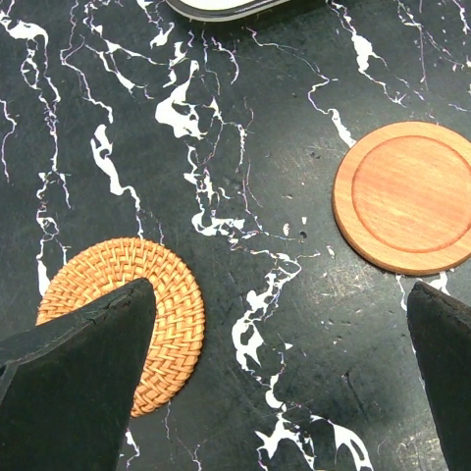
| L/R of the ringed coaster seen at (414, 193) w.r.t. gripper | right |
| left or right from the gripper to the wicker coaster seen at (119, 260) | left |
| forward reach from the fingertips to the ringed coaster seen at (414, 193) | 3.5 inches |
